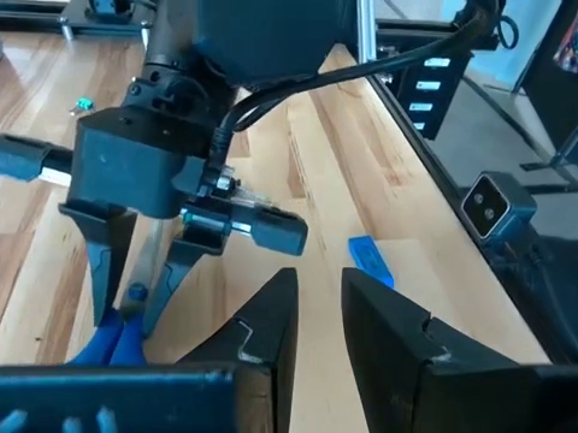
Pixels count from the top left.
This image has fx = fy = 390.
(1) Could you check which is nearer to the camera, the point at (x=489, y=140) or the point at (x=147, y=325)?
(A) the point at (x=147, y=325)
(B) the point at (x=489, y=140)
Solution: A
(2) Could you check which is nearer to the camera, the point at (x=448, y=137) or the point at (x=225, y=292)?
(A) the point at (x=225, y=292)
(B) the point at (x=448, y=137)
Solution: A
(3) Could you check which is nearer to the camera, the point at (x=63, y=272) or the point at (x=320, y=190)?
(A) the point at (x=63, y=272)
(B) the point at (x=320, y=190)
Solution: A
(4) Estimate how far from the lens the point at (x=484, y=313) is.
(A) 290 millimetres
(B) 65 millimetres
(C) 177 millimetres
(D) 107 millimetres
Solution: A
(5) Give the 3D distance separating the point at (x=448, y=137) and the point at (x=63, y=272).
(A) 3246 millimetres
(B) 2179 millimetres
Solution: B
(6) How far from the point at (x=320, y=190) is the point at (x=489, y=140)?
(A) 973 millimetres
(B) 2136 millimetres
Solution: B
